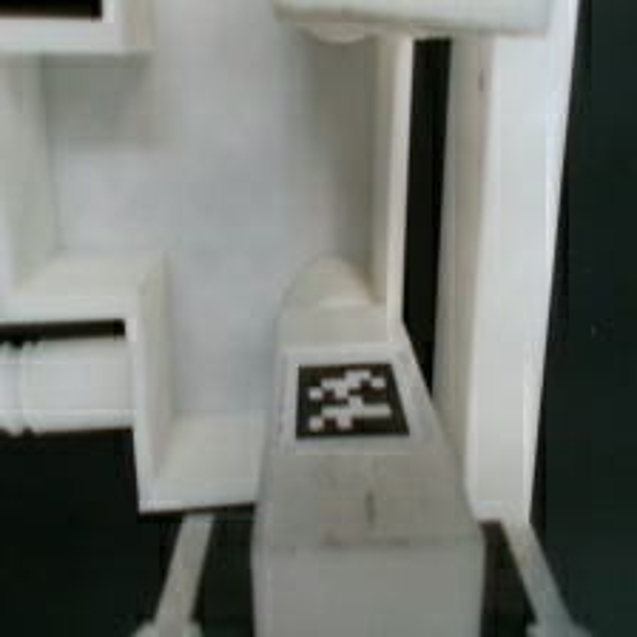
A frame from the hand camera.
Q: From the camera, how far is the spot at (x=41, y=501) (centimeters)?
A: Looks like 15.1 cm.
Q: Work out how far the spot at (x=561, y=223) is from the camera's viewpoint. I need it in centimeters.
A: About 14.8 cm.
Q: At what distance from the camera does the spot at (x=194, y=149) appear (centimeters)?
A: I'd estimate 13.3 cm.
